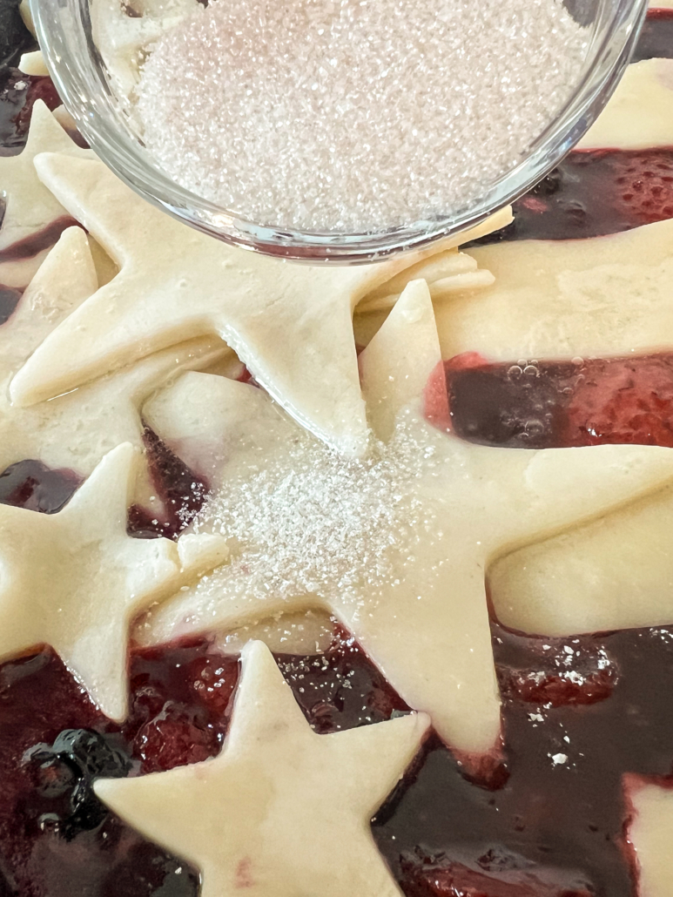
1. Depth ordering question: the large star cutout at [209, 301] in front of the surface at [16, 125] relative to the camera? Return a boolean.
True
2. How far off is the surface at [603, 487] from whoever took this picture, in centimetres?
The depth is 18.7 cm.
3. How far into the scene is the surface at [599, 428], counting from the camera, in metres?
Maybe 0.200 m.
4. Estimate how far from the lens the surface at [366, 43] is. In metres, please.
The depth is 0.197 m.
